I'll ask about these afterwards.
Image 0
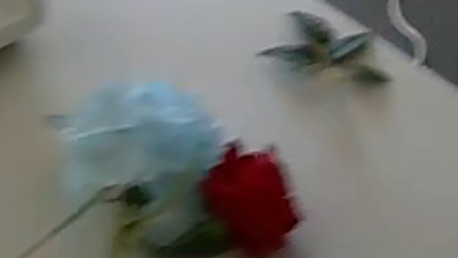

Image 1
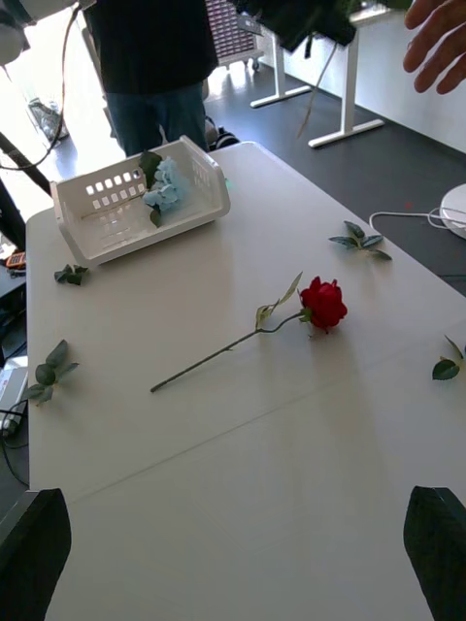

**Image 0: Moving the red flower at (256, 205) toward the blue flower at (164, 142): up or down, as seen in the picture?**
Up.

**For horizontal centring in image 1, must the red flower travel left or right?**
Left.

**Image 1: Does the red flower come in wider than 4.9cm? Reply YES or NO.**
YES.

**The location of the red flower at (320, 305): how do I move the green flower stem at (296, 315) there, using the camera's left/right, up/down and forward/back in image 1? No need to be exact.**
Right by 3cm; up by 2cm; back by 5cm.

